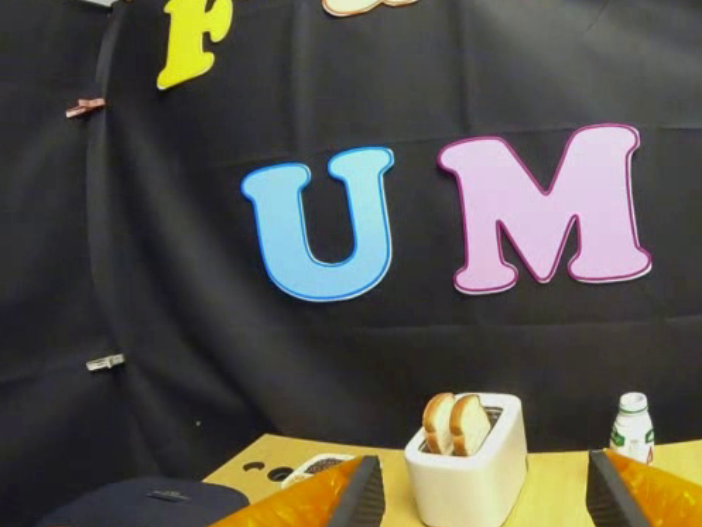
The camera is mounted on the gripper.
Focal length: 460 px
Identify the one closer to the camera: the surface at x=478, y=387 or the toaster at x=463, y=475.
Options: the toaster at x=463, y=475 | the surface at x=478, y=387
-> the toaster at x=463, y=475
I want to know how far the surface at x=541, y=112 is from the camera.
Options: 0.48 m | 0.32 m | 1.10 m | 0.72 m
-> 0.72 m
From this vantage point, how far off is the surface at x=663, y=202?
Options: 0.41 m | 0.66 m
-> 0.66 m
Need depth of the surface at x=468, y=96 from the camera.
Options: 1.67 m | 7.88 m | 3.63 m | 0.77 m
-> 0.77 m
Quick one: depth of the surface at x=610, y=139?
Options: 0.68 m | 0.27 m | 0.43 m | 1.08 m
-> 0.68 m
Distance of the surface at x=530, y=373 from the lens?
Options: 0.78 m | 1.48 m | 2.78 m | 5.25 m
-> 0.78 m
